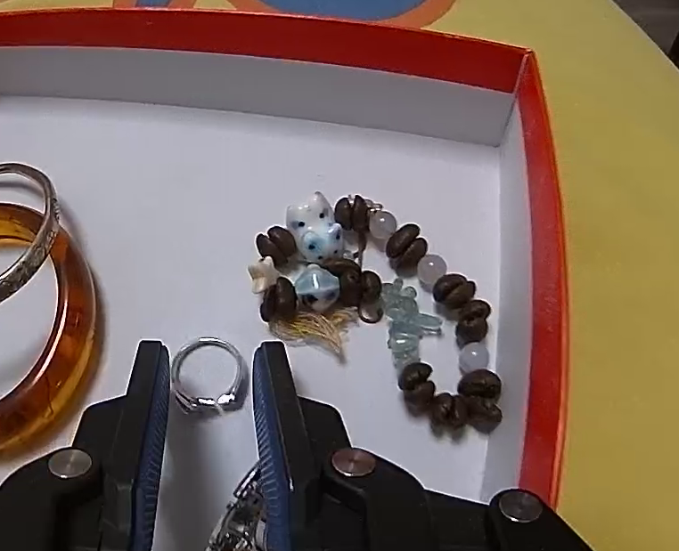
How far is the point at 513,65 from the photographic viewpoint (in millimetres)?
143

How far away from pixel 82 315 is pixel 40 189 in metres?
0.053

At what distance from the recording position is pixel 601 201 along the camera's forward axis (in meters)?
0.167

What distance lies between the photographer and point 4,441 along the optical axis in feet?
0.371

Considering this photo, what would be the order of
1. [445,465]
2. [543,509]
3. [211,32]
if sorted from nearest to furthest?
[543,509]
[445,465]
[211,32]

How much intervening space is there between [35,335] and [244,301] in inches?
2.27

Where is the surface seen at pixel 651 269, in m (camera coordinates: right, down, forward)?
(0.102, 0.001, 0.157)

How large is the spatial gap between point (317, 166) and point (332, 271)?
39 millimetres

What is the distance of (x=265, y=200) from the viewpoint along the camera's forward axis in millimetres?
156

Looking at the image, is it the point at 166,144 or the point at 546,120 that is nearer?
the point at 546,120

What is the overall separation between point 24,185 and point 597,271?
18.0 cm

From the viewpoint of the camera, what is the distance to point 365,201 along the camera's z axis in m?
0.148

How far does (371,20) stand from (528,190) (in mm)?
104

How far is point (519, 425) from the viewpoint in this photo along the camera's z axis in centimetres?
11.4

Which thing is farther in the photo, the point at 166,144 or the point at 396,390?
the point at 166,144

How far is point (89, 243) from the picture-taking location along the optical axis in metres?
0.146

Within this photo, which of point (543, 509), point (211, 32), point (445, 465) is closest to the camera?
point (543, 509)

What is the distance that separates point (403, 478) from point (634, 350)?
96 millimetres

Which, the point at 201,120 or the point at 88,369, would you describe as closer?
the point at 88,369

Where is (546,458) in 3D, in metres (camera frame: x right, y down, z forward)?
(0.041, 0.035, 0.096)

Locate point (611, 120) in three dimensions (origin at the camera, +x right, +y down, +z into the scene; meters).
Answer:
(0.109, -0.055, 0.190)

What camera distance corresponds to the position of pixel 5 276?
0.118m

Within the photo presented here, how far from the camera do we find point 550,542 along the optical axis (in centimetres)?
7.0
